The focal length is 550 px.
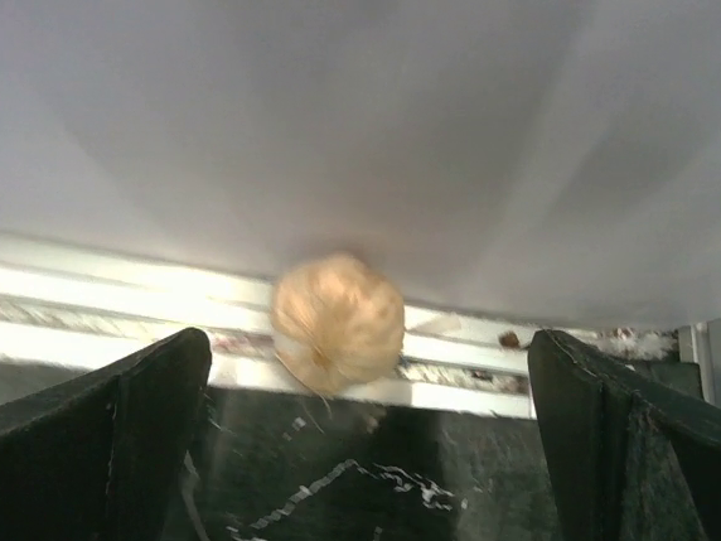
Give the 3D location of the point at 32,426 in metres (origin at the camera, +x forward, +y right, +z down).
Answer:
(0.083, -0.048, 0.023)

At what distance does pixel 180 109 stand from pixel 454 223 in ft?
0.257

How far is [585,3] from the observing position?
0.278ft

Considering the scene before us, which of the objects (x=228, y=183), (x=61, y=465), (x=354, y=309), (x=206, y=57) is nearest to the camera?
(x=61, y=465)

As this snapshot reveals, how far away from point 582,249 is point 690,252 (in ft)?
0.114

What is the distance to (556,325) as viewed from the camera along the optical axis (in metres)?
0.243

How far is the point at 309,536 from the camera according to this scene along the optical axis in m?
0.171

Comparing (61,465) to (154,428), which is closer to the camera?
(61,465)

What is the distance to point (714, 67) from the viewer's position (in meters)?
0.094

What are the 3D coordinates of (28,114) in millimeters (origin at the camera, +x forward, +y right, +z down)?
(127, -74, -35)

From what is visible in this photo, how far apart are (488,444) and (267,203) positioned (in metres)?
0.115

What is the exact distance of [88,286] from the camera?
0.185m

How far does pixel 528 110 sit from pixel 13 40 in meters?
0.099

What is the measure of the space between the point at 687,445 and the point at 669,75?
6.7 centimetres

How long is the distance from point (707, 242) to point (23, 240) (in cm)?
21.7

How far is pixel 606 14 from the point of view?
3.39 inches

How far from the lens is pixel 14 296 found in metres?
0.179

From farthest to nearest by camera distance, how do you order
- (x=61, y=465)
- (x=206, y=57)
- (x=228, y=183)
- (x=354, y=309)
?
(x=354, y=309)
(x=228, y=183)
(x=206, y=57)
(x=61, y=465)

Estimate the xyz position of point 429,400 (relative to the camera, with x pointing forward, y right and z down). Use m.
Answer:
(0.193, 0.025, 0.046)

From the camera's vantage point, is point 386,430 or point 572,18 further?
point 386,430

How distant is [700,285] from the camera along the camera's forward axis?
192 millimetres

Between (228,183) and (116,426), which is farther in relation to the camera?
(228,183)

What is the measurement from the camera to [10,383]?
0.554 ft
